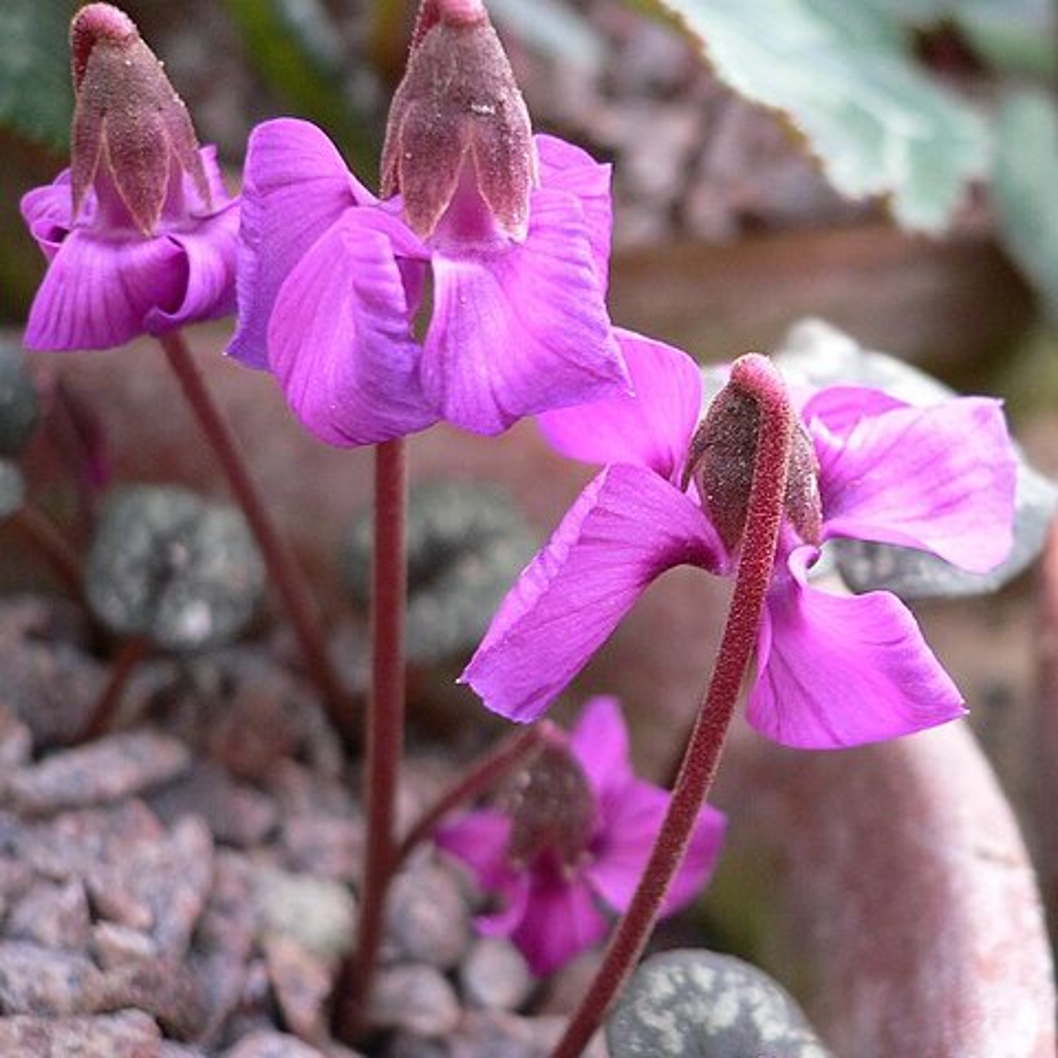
Ignore everything else; how wide is the pink cyclamen flower at (803,620) (inches)? Return JSON.
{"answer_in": 1.7}
Determine whether the pink cyclamen flower at (803,620) or the small pebble at (415,1001) is closer to the camera. Return JSON.
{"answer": "pink cyclamen flower"}
What is the longest dimension of the reddish flower stem at (380,730) (inches)? Return JSON.
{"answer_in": 2.4}
Which is nearer in depth, the reddish flower stem at (380,730) or the magenta petal at (585,587)? Return JSON.
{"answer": "magenta petal"}
What's the minimum gripper opening that fits around the flat stone at (159,887) (inches)? Return JSON.
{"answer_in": 0.4}
What size is the magenta petal at (585,587) along its longest edge (inches)? Return JSON.
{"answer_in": 0.9}
At what distance from the camera does the flat stone at (159,887) appear (inches)? Return JSON.
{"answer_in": 10.8}
